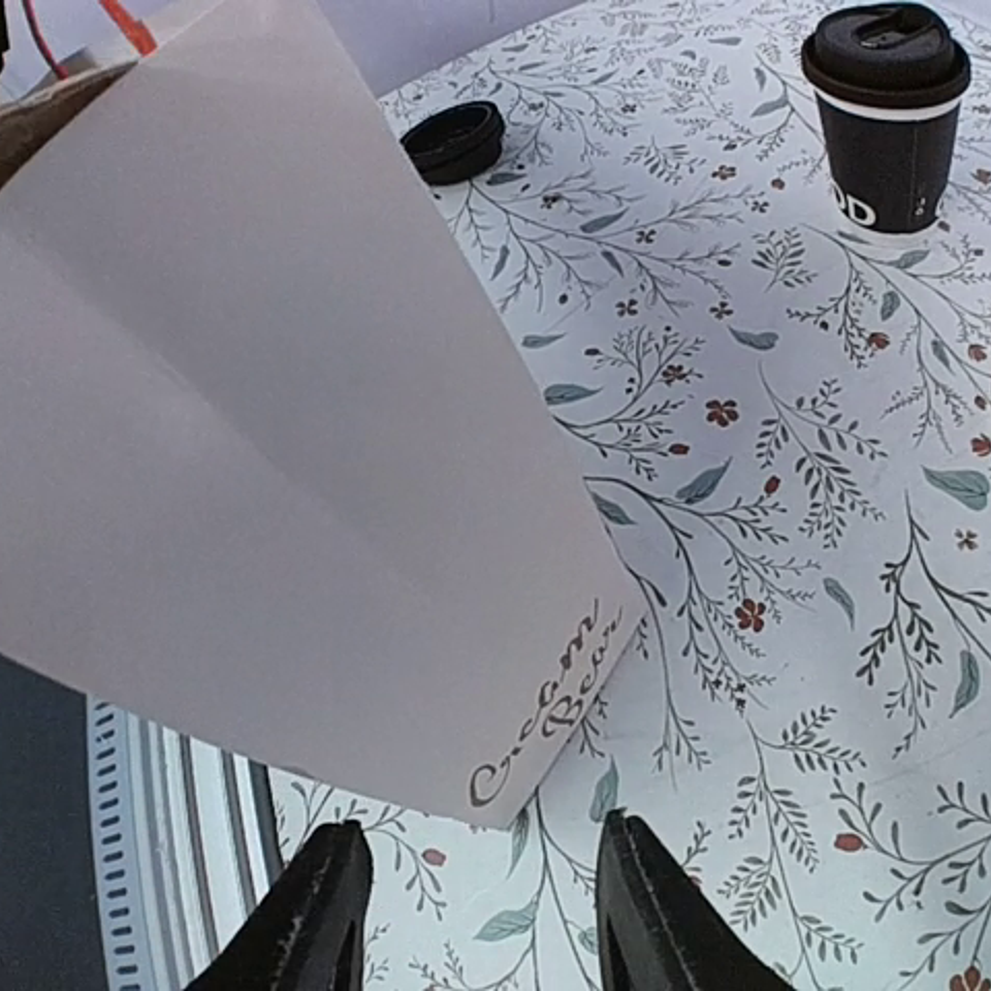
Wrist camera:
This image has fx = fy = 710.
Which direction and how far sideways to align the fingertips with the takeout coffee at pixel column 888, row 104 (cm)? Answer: right by 19.3 centimeters
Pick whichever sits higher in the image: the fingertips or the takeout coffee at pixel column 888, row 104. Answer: the takeout coffee at pixel column 888, row 104
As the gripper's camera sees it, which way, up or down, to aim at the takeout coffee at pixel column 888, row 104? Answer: up
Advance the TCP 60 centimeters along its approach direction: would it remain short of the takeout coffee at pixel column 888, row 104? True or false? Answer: false
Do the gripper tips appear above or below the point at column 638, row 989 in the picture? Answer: above
